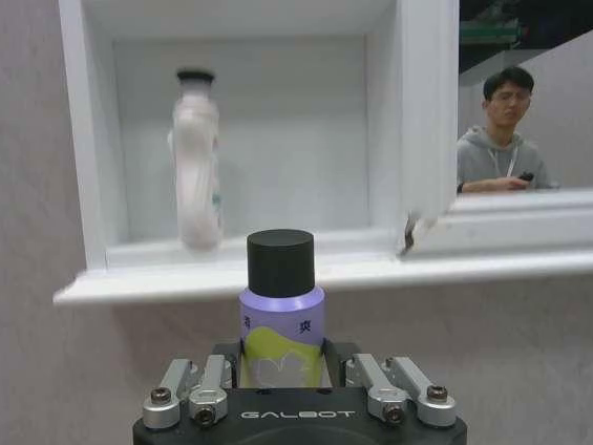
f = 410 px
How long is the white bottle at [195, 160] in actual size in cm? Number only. 15.1
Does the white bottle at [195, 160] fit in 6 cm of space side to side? yes
